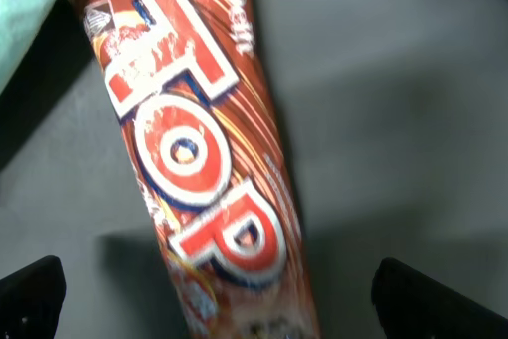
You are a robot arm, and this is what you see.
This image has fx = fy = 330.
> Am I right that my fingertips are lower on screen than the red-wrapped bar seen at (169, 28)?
Yes.
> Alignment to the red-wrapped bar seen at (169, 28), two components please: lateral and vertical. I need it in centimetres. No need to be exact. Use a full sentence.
In its own frame, the gripper should go toward the red-wrapped bar seen at (169, 28) by 1cm to the left and 7cm up.
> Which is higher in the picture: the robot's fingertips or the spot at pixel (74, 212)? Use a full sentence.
The spot at pixel (74, 212) is higher in the picture.
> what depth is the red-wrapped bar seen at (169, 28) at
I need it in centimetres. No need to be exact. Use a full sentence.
The range from the camera to the red-wrapped bar seen at (169, 28) is 8cm.
